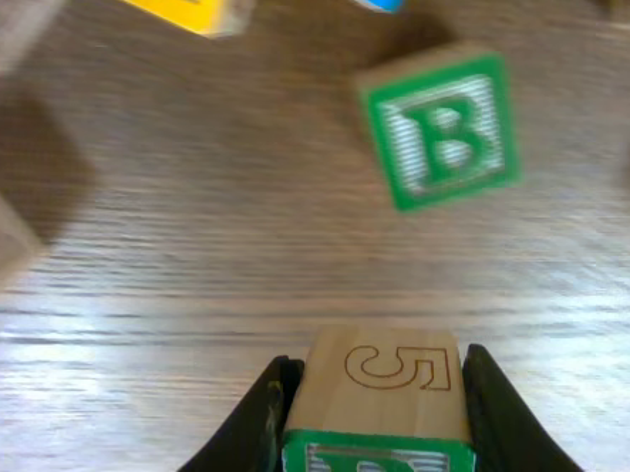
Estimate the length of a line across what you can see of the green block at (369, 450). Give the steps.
Physical size ≈ 3.0 cm
Endpoints: (283, 450), (471, 450)
Size in pixels = 471 − 283 = 188 px
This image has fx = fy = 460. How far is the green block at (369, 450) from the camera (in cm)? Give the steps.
Depth = focal length × physical size / size in pixels = 460 × 3.0 / 188 = 7.3 cm
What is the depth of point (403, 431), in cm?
7.2
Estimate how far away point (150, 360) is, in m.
0.159
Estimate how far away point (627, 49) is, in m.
0.125
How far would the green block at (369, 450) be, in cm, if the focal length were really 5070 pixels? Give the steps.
Depth = focal length × physical size / size in pixels = 5070 × 3.0 / 188 = 80.9 cm
